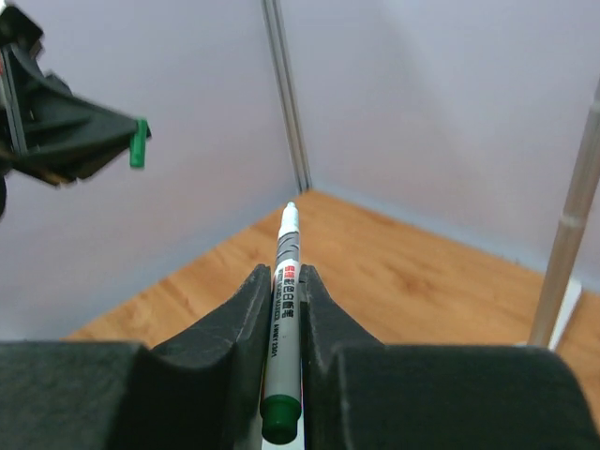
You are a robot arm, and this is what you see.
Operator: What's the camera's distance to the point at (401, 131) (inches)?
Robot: The camera is 31.2 inches from the point at (401, 131).
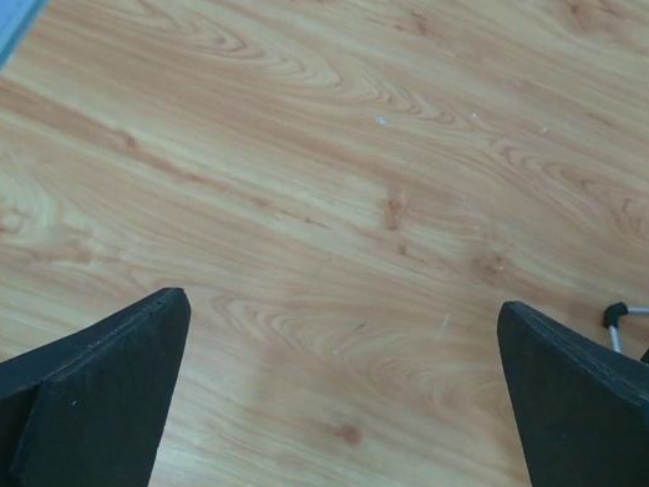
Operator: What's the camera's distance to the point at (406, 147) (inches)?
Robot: The camera is 17.3 inches from the point at (406, 147).
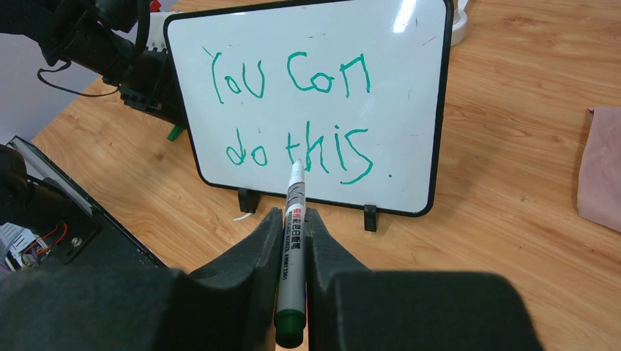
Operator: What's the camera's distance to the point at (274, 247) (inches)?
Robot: The camera is 4.1 inches from the point at (274, 247).
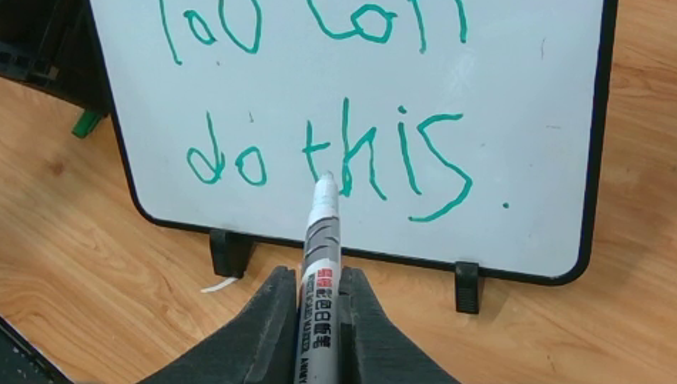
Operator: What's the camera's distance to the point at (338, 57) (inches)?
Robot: The camera is 12.5 inches from the point at (338, 57).
